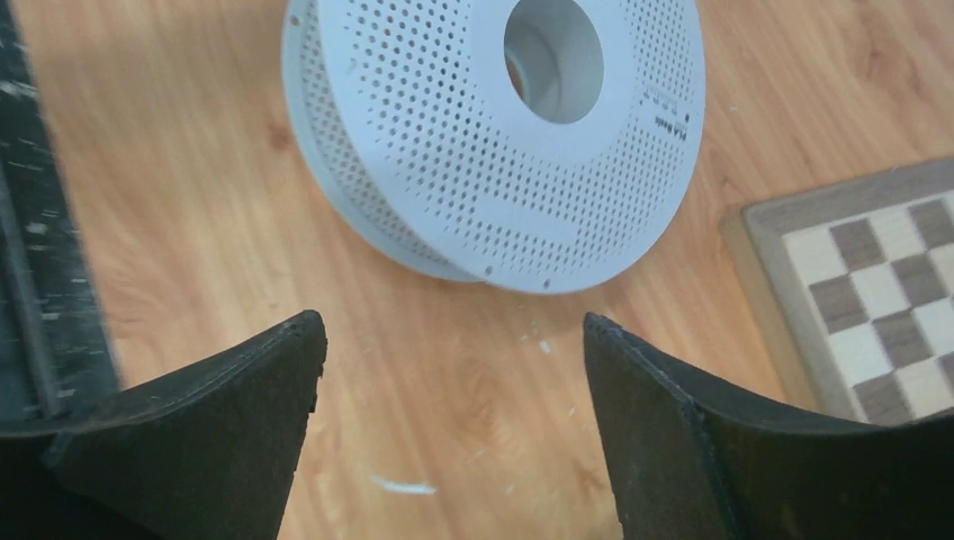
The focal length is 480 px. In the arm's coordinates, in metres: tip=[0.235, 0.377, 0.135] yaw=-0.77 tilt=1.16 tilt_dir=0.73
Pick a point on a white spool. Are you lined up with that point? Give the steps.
White spool: pixel (498, 115)
Going straight down, the gripper lands at: (424, 360)
Offset right in the image ~ 0.019 m
Offset up in the image ~ 0.085 m
Image right, in the arm's axes = (cos(yaw), sin(yaw)) = (cos(-0.77), sin(-0.77)) = (0.718, -0.696)
Image up, in the arm's axes = (-sin(yaw), cos(yaw)) = (0.696, 0.718)
Move = offset right * image right + offset up * image up = 0.019 * (0.718, -0.696) + 0.085 * (0.696, 0.718) = (0.073, 0.048) m
New position = tip + move = (0.235, 0.377) + (0.073, 0.048) = (0.308, 0.425) m
Distance to move = sqrt(0.073**2 + 0.048**2) = 0.087 m
Lined up (within 0.02 m)? 0.087 >= 0.02, so no
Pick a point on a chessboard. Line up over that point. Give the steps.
Chessboard: pixel (843, 248)
Going straight down, the gripper lands at: (424, 360)
Offset right in the image ~ 0.250 m
Offset up in the image ~ 0.068 m
Image right, in the arm's axes = (cos(yaw), sin(yaw)) = (cos(-0.77), sin(-0.77)) = (0.718, -0.696)
Image up, in the arm's axes = (-sin(yaw), cos(yaw)) = (0.696, 0.718)
Move = offset right * image right + offset up * image up = 0.250 * (0.718, -0.696) + 0.068 * (0.696, 0.718) = (0.227, -0.125) m
New position = tip + move = (0.235, 0.377) + (0.227, -0.125) = (0.462, 0.252) m
Distance to move = sqrt(0.227**2 + (-0.125)**2) = 0.259 m
Lined up before moving (within 0.02 m)? 0.259 >= 0.02, so no
